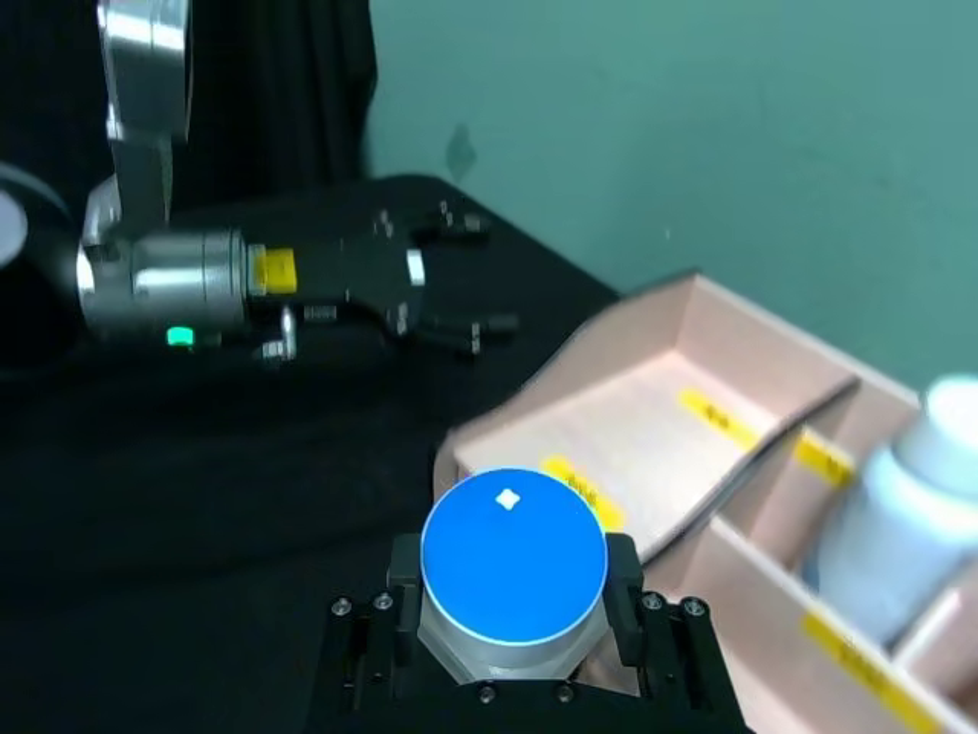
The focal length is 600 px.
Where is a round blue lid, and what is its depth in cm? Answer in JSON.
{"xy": [514, 551], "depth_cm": 14.7}
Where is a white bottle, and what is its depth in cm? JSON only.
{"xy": [902, 534], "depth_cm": 20.3}
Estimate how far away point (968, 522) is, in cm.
19.2
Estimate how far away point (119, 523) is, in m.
0.36
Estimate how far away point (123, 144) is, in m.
0.22
